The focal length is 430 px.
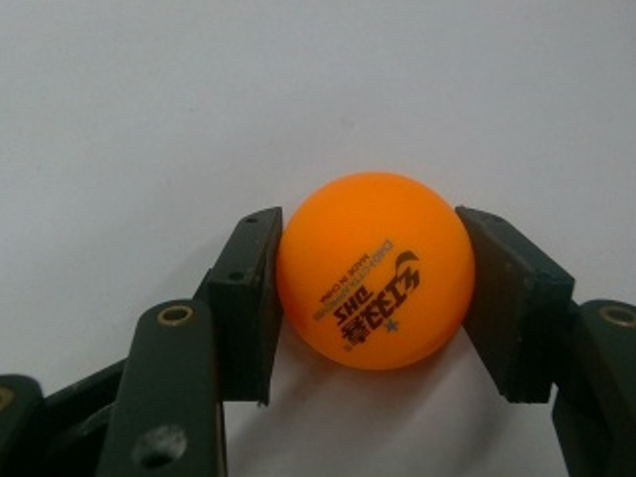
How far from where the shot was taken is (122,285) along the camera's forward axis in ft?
0.362

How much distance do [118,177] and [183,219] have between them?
26mm

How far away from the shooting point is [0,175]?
0.129 meters

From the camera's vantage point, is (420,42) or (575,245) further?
(420,42)

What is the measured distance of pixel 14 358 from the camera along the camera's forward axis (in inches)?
4.01

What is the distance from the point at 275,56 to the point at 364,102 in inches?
1.50

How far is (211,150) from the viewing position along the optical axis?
132 millimetres

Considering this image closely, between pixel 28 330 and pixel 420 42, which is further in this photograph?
pixel 420 42

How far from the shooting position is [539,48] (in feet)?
0.501

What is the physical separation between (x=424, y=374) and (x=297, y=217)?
5.0cm

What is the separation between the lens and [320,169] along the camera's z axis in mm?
127

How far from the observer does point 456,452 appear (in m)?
0.091

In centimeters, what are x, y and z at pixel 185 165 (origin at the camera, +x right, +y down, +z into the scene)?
(-4.0, -2.2, 12.9)

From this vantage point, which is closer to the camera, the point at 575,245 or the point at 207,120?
the point at 575,245

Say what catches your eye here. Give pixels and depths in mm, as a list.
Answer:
- orange ping-pong ball (374, 271): 62 mm

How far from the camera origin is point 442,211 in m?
0.070

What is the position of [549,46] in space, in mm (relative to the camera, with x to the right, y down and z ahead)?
(84, -69, 153)

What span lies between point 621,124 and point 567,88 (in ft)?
0.067
